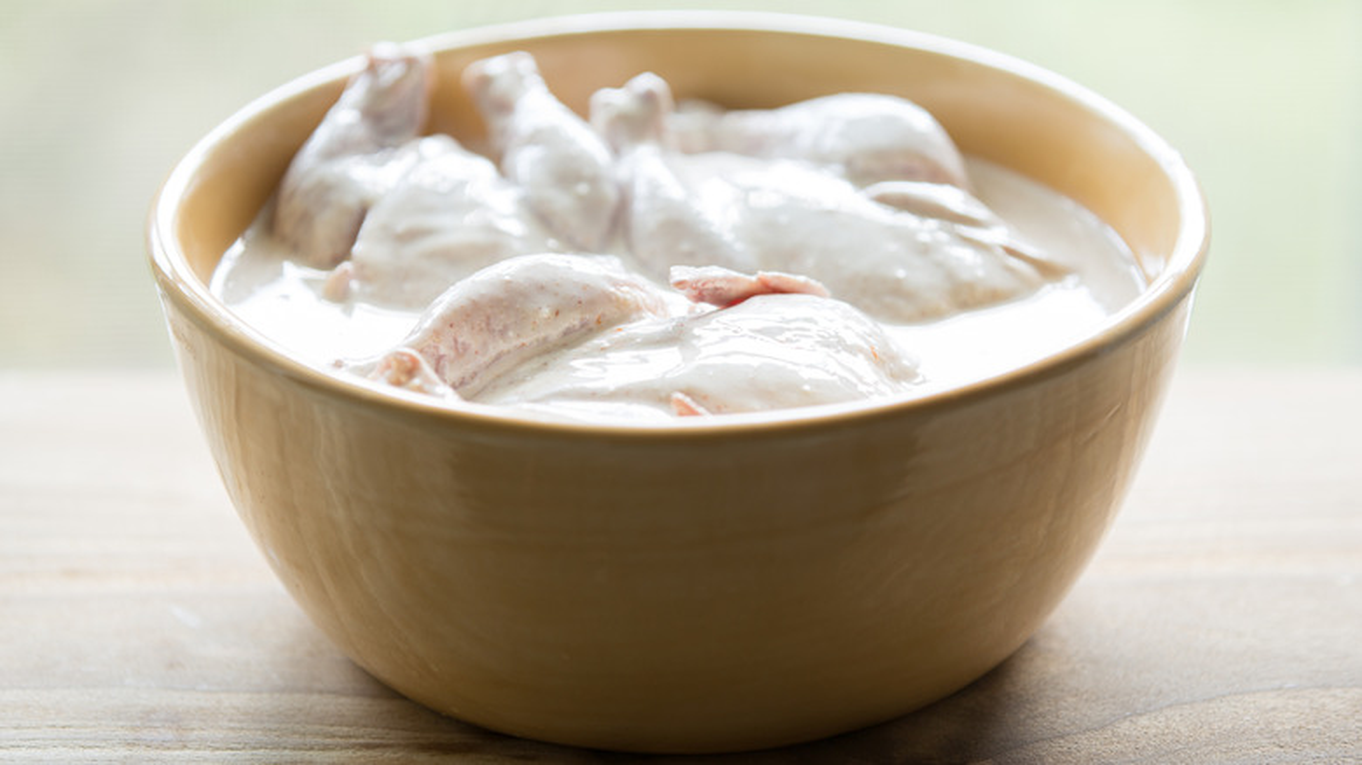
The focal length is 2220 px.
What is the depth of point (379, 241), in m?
0.579
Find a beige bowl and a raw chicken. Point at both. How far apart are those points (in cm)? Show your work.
Beige bowl: pixel (716, 503), depth: about 43.9 cm
Raw chicken: pixel (805, 219), depth: about 57.6 cm
Offset across the image: about 7.1 cm
Depth offset = 57.6 - 43.9 = 13.7 cm
Straight-line distance = sqrt(offset across the image^2 + depth offset^2) = sqrt(7.1^2 + 13.7^2) = 15.4 cm
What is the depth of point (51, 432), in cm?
64.5
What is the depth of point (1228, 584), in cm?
56.7
